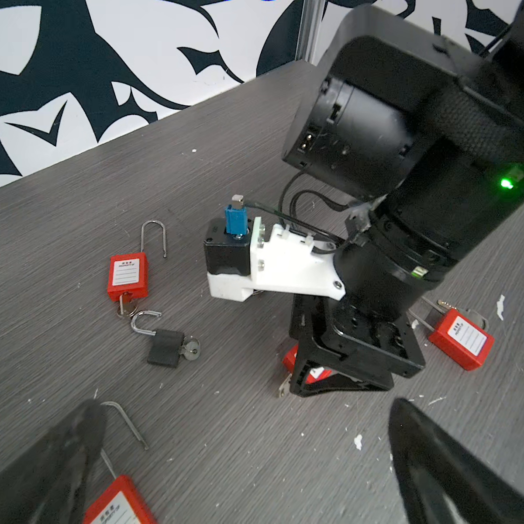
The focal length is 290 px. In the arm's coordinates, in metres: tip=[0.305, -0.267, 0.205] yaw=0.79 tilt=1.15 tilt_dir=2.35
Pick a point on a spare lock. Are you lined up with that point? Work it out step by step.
Spare lock: at (116, 503)
Going straight down, the gripper lands at: (233, 472)
Gap right in the picture ≈ -0.086 m
Gap up in the picture ≈ -0.018 m
Picture right, in the arm's axes = (cos(yaw), sin(yaw)) = (cos(0.79), sin(0.79)) = (0.704, 0.710)
Picture up, in the arm's axes = (-sin(yaw), cos(yaw)) = (-0.710, 0.704)
Move = gap right * picture right + gap up * picture up = -0.086 * (0.704, 0.710) + (-0.018) * (-0.710, 0.704) = (-0.048, -0.074) m
New position = tip + move = (0.305, -0.267) + (-0.048, -0.074) = (0.257, -0.341) m
Distance to move = sqrt((-0.048)^2 + (-0.074)^2) = 0.088 m
Lined up (within 0.02 m)? 0.088 >= 0.02, so no
